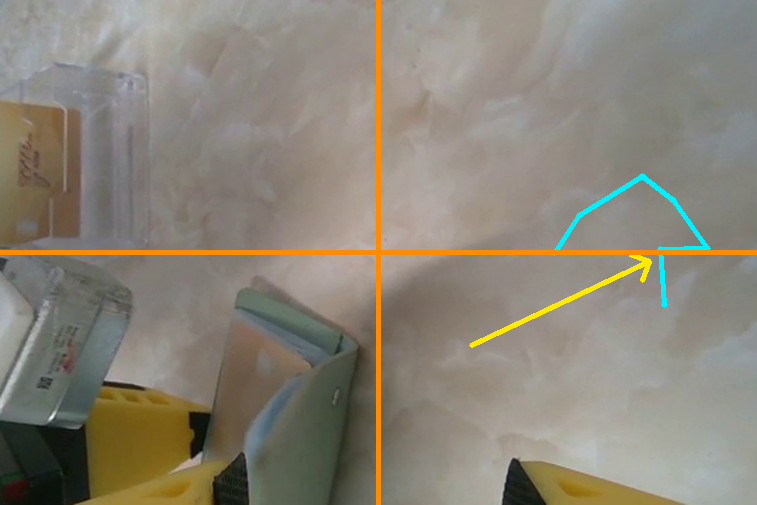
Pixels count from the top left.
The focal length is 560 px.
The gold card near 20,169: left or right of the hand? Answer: Left for the gold card near 20,169.
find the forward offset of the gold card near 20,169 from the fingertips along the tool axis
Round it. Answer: Around 0.25 m to go.
